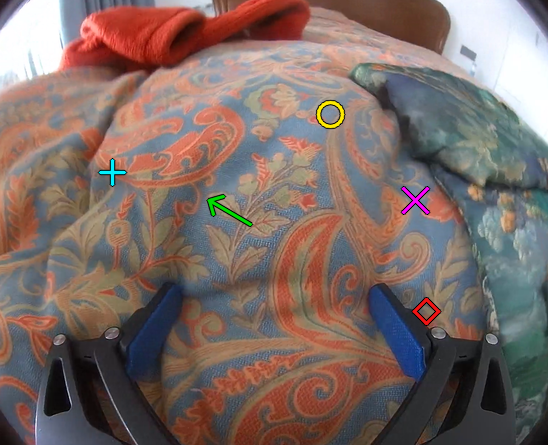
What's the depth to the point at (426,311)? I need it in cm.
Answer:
9.3 cm
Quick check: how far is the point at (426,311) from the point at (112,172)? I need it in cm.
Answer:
20.6 cm
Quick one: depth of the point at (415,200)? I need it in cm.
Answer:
12.3 cm
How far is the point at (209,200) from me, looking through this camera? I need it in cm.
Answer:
11.1 cm
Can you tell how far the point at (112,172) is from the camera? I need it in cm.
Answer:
11.4 cm
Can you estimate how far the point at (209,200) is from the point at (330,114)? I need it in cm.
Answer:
9.2 cm
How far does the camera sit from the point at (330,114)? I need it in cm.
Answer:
12.8 cm
